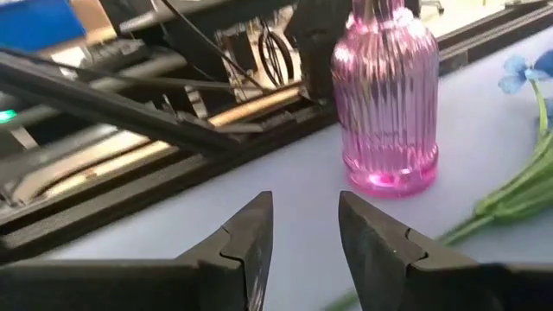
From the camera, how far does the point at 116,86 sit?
49.3 cm

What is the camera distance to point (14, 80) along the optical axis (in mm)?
179

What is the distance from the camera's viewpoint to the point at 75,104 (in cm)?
19.7

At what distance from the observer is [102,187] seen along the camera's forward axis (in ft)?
0.888

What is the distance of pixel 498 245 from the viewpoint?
14.1 centimetres

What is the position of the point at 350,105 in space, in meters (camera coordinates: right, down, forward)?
(0.044, -0.032, 0.174)

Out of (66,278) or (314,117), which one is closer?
(66,278)

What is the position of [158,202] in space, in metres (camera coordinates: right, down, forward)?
(-0.107, 0.040, 0.243)

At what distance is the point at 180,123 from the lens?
235mm

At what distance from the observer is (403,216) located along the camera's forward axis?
16.7 cm

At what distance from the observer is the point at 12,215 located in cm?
25.4

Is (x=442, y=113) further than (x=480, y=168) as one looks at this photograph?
Yes

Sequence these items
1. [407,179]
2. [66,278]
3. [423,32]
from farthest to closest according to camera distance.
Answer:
[407,179], [423,32], [66,278]

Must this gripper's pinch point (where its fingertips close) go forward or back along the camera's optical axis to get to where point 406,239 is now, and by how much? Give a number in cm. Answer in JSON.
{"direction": "back", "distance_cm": 4.3}

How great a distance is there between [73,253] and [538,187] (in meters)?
0.315

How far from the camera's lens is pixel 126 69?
55.3cm

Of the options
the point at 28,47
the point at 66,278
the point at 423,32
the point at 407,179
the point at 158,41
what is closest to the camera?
the point at 66,278

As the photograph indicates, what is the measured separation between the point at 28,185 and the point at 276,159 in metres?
0.286

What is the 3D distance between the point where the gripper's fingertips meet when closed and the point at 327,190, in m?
0.099

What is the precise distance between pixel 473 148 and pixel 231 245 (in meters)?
0.208

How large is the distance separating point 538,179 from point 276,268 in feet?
0.534

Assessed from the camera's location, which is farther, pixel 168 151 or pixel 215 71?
pixel 215 71

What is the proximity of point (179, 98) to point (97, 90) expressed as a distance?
37.8 centimetres

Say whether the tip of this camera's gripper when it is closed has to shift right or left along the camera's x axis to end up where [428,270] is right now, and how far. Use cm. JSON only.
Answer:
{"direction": "right", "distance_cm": 1.8}

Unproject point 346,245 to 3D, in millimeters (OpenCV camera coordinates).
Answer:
(23, 30, 93)

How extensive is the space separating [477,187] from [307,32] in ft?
0.624

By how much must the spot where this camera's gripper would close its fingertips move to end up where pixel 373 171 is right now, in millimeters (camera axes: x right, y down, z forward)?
(52, -9, 77)
